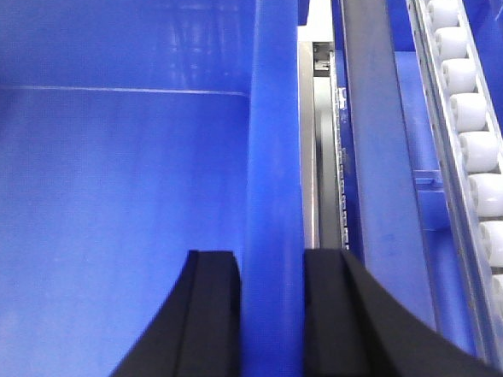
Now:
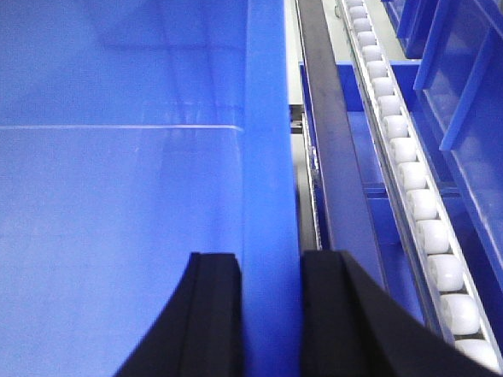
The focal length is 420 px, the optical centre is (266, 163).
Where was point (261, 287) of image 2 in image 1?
moved
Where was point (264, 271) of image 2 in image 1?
moved
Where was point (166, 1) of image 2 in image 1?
out of view
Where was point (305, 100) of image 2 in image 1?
[342, 41]
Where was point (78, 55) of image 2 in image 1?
out of view
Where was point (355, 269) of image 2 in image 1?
on the gripper
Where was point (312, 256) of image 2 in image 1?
on the gripper
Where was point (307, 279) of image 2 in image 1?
on the gripper
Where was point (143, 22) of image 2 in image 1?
out of view
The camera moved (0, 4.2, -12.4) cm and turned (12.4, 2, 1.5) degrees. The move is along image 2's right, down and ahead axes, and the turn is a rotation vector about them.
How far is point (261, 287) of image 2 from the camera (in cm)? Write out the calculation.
In image 1: it moved, so can't triangulate
Depth by eye ≈ 10.8 cm
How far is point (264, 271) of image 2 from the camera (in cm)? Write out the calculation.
In image 1: it moved, so can't triangulate
Depth by eye ≈ 11.2 cm
